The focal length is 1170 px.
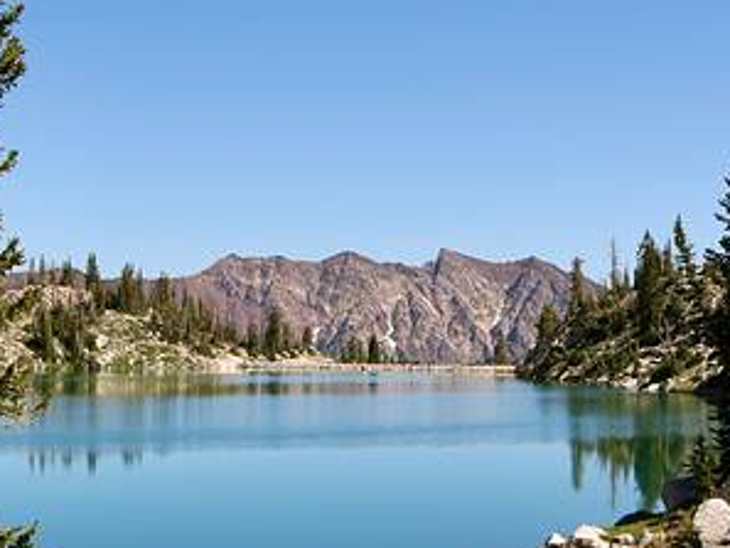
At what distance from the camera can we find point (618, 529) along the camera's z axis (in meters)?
35.7

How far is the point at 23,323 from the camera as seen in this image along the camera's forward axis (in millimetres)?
24440

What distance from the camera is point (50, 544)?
48992 millimetres

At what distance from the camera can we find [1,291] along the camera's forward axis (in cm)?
2476

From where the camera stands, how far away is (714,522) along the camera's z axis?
27.3m

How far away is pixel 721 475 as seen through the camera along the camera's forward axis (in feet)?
156
